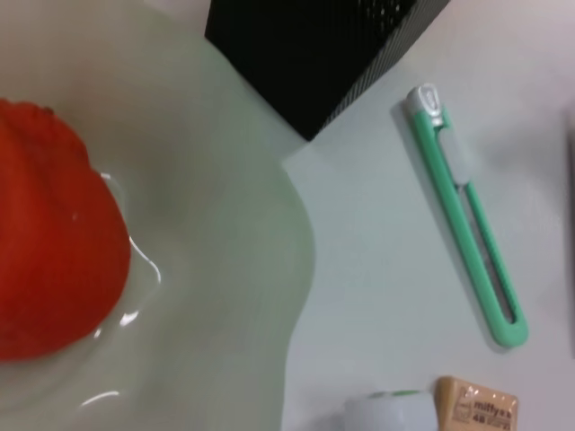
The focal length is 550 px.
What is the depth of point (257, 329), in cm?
20.2
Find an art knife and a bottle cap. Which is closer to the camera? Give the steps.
Art knife: pixel (467, 215), depth ≈ 26.4 cm
Bottle cap: pixel (386, 411), depth ≈ 19.5 cm
Comparison: 19.5 < 26.4
Closer to the camera: bottle cap
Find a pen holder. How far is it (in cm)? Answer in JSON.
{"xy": [314, 54], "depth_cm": 21.0}
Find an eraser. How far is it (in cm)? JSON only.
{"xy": [476, 406], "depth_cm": 22.9}
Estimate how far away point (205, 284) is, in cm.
21.5
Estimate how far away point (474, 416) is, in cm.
22.7
